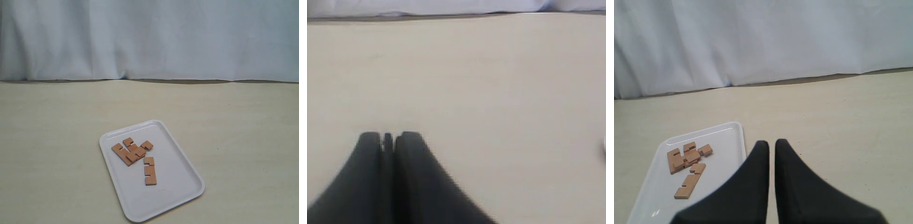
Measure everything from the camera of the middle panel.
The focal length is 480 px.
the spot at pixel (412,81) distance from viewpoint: 54 cm
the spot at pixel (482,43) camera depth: 62 cm
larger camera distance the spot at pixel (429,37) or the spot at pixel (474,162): the spot at pixel (429,37)
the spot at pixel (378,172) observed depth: 10 cm
